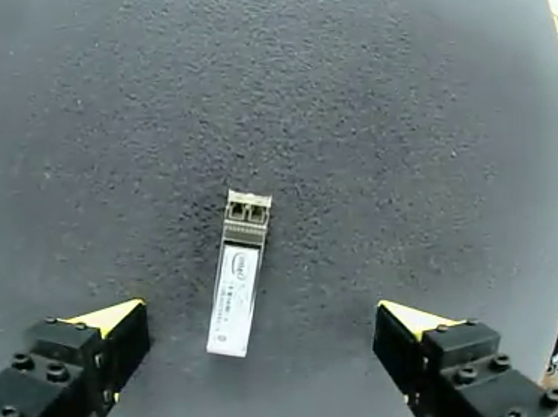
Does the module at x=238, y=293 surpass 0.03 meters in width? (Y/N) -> N
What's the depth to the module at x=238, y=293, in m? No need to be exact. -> 0.09 meters
